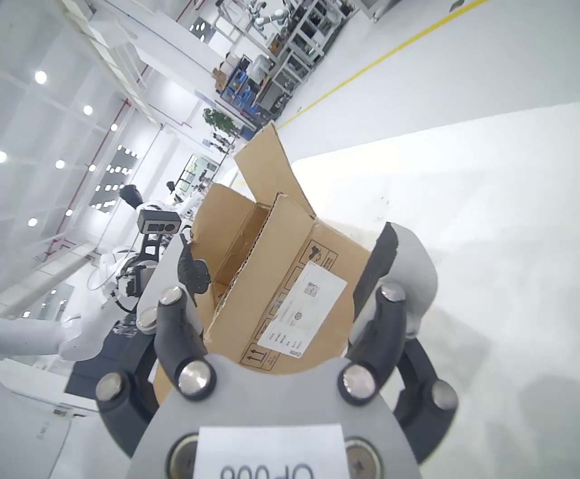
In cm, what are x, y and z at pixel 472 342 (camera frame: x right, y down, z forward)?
(19.5, 11.4, 20.8)

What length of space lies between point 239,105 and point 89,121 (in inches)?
141.42

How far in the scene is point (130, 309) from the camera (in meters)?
0.438

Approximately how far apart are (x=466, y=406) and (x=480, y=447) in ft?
0.110

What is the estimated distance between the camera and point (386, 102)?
168.0cm

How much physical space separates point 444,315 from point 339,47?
4.819m

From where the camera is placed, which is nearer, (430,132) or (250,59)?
(430,132)

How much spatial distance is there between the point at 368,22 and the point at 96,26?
4.379 metres

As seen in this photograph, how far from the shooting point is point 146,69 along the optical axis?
5615 millimetres

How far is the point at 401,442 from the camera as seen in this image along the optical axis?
0.046m

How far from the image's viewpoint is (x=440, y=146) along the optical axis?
13.54 inches

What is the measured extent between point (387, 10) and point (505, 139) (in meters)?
3.653

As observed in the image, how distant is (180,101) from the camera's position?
6199mm

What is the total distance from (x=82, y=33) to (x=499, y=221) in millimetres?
6035

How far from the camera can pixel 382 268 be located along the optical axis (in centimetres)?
8.7

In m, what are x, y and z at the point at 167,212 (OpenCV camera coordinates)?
(-0.213, -0.035, 0.397)

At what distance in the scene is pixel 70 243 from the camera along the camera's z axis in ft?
18.784

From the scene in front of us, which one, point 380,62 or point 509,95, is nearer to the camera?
point 509,95

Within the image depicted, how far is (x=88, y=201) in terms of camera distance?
570.5 cm

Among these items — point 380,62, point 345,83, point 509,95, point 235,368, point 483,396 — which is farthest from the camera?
point 345,83

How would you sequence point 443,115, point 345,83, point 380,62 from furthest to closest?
point 345,83 → point 380,62 → point 443,115

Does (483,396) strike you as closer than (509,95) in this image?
Yes

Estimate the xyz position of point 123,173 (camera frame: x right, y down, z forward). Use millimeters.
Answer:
(-4638, -1686, 6143)
